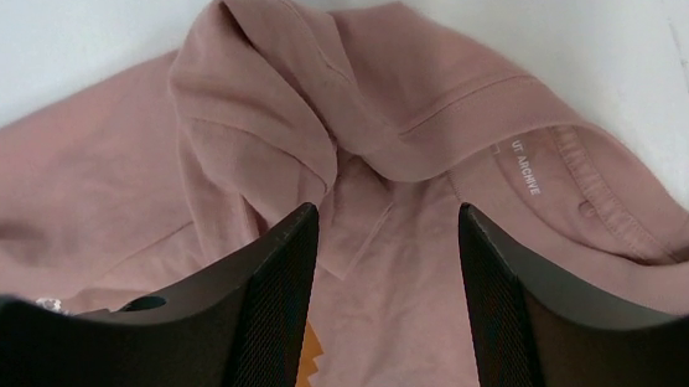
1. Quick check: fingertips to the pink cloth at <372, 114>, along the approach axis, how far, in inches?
1.9 inches
